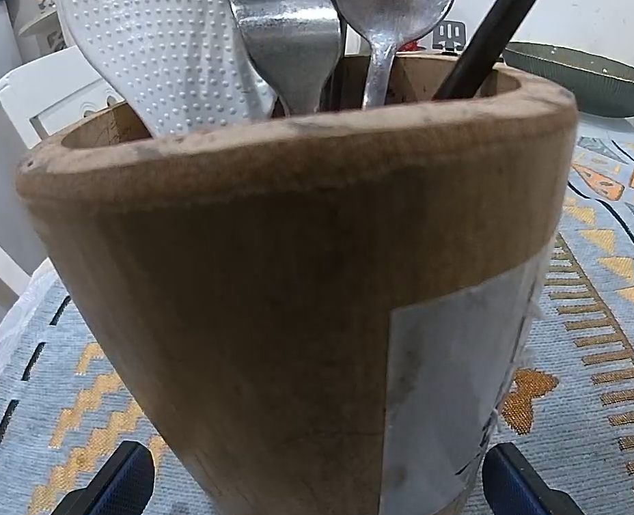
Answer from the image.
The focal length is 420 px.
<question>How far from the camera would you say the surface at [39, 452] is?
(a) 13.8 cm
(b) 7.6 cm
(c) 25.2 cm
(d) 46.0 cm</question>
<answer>a</answer>
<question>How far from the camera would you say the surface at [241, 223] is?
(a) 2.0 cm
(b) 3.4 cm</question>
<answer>b</answer>
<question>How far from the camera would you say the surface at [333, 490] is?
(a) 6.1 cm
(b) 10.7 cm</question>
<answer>a</answer>
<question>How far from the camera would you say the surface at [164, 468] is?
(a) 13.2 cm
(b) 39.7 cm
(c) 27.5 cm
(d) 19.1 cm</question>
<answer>a</answer>
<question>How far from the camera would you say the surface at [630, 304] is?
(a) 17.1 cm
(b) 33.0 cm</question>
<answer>a</answer>
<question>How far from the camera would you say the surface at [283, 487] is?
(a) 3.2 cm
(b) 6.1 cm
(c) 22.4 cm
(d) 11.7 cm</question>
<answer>b</answer>
